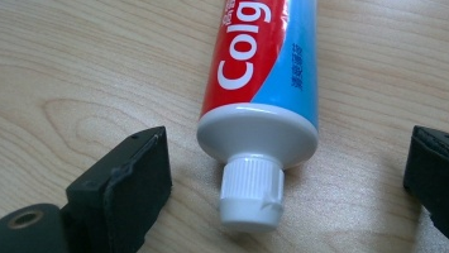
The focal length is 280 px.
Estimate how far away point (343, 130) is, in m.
0.111
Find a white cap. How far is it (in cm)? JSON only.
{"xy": [252, 191], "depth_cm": 7.2}
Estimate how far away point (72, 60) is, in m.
0.130
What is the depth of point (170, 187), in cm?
9.7
